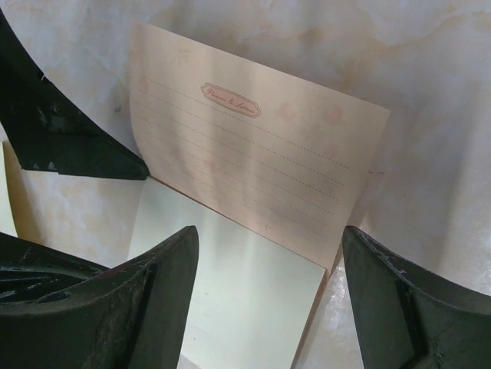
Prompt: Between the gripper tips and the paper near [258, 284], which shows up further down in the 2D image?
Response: the paper near [258, 284]

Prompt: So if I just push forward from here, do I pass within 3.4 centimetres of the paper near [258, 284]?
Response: no

